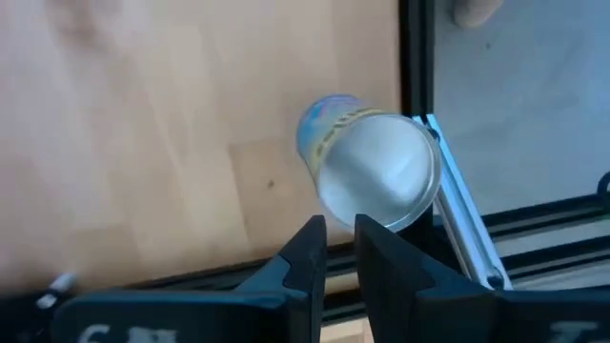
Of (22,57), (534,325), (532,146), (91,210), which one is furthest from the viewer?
(532,146)

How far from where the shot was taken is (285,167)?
0.263 metres

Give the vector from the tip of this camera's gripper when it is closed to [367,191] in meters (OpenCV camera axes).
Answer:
(0.024, -0.010, 0.065)

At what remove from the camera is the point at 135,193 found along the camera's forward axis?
0.249 meters

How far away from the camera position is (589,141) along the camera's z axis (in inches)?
49.16

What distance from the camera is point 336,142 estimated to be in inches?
6.35

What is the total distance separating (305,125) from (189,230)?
13.9 centimetres

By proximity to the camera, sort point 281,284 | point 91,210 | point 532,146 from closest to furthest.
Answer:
point 281,284 → point 91,210 → point 532,146

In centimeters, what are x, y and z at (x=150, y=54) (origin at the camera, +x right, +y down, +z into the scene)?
(-11.2, -8.5, 21.7)

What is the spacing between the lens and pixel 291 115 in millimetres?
249

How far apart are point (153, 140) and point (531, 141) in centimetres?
138.0

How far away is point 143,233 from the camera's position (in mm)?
262

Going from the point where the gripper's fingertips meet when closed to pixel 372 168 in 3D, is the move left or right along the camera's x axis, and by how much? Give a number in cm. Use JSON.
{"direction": "right", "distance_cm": 2.5}

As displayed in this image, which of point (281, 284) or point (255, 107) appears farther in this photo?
point (255, 107)

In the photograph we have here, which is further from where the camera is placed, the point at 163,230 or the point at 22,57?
the point at 163,230

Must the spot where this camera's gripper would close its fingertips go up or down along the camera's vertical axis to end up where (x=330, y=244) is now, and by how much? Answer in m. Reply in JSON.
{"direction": "down", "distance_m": 0.048}

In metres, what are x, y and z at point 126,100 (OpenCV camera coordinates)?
(-0.133, -0.054, 0.225)

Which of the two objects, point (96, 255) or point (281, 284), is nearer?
point (281, 284)

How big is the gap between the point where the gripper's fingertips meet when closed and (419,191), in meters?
0.092

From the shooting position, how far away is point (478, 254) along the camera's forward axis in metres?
0.187

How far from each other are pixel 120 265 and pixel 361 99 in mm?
253

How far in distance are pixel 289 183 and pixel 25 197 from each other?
20.5cm

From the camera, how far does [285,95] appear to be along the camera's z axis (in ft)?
0.795

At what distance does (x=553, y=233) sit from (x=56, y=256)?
0.478 meters

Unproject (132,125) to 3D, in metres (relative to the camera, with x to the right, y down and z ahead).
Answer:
(-0.132, -0.037, 0.231)

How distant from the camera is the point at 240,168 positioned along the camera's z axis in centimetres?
25.7

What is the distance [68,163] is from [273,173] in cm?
15.6
